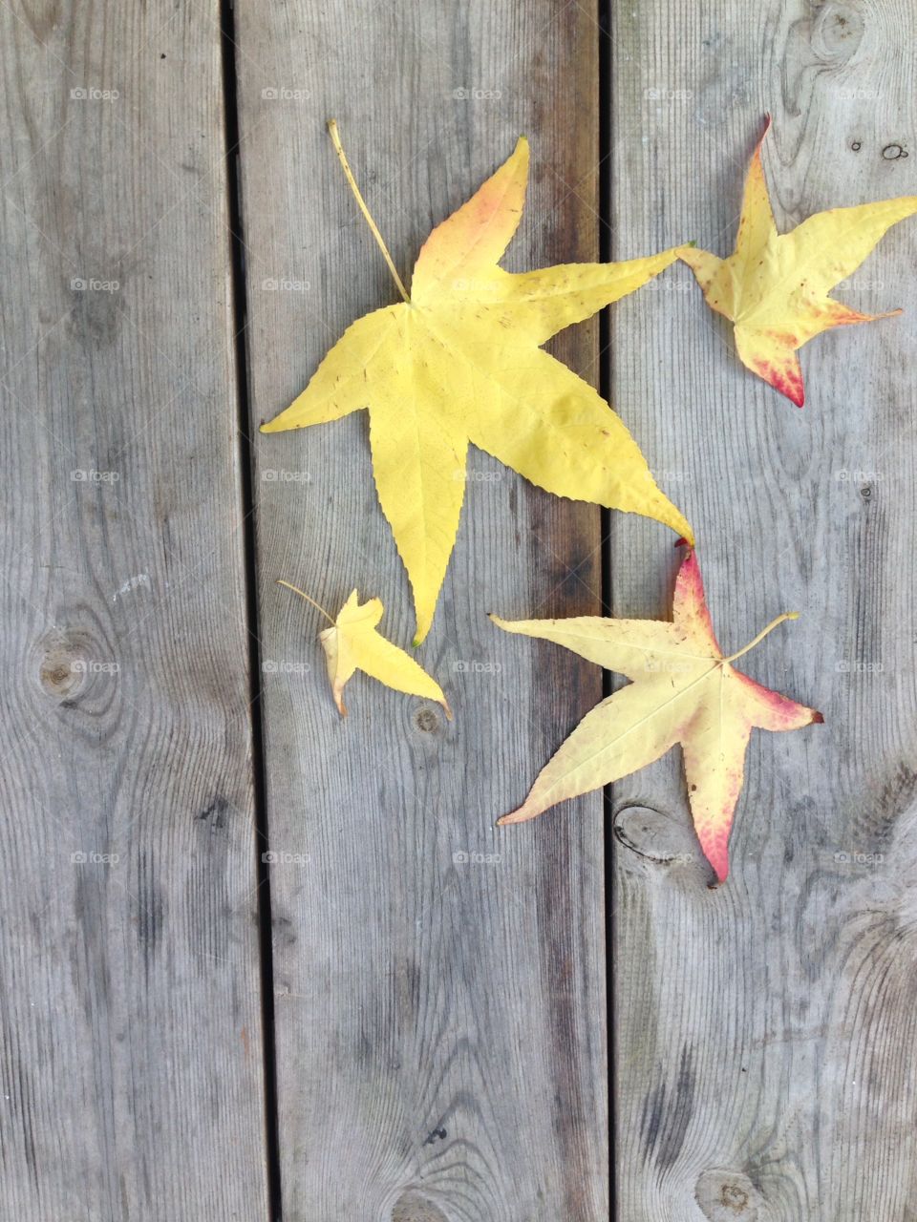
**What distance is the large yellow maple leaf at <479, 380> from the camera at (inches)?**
Estimated at 16.1 inches.

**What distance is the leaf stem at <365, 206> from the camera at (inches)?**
Estimated at 16.9 inches.

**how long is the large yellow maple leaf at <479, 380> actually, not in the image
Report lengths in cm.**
17.5 centimetres end to end.

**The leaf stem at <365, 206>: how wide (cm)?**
Somewhere near 0.2 centimetres.

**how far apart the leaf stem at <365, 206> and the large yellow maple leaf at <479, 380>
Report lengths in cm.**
They're about 8.0 centimetres apart.

